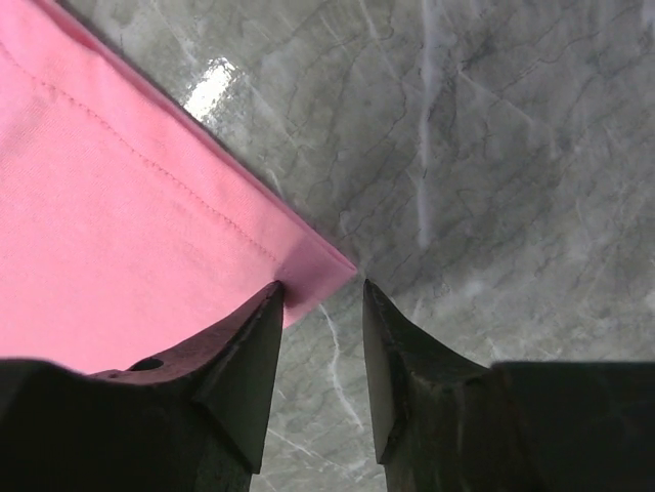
Question: From this vantage point, how far off is point [574, 191], in cm? Tell me briefly.
Answer: Roughly 12.6cm.

Question: What is the depth value of point [518, 166], in cm? Answer in a sentence.
Answer: Point [518, 166] sits about 12.3cm away.

Question: Tell me how far into the scene point [219, 169] sits, measured from the camera. [cm] Tell me briefly.
Answer: Maybe 12.6cm.

Question: Which lies at the greater depth: point [285, 311] or point [523, 236]? Answer in a sentence.
Answer: It's point [285, 311].

Question: Camera distance of point [582, 69], in cm? Tell me briefly.
Answer: About 10.9cm from the camera.

Question: Is point [399, 205] in excess of 20cm from the lens?
Answer: no

